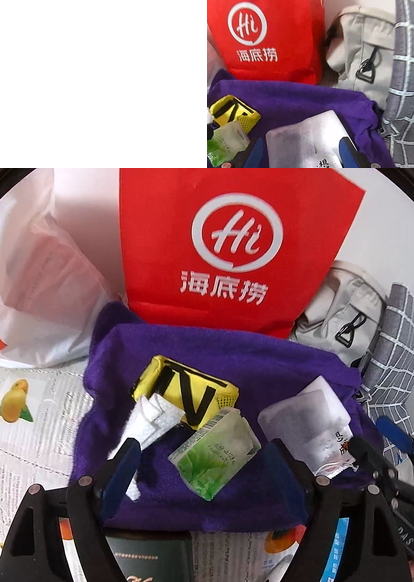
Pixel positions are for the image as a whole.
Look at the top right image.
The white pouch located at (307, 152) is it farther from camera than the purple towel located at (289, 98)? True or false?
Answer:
false
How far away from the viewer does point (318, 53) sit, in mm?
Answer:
256 mm
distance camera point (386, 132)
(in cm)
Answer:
16.7 cm
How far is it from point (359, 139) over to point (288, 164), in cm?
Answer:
10.5 cm
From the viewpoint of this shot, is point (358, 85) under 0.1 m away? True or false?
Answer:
false
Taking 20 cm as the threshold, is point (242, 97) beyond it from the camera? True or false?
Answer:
true
